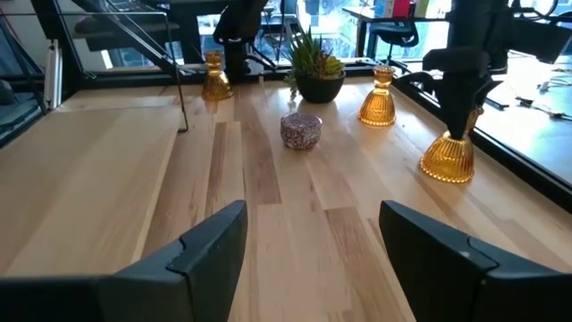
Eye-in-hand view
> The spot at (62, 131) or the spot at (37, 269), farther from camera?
spot at (62, 131)
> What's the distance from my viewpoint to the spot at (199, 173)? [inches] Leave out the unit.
15.3
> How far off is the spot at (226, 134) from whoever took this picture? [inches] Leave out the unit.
18.9
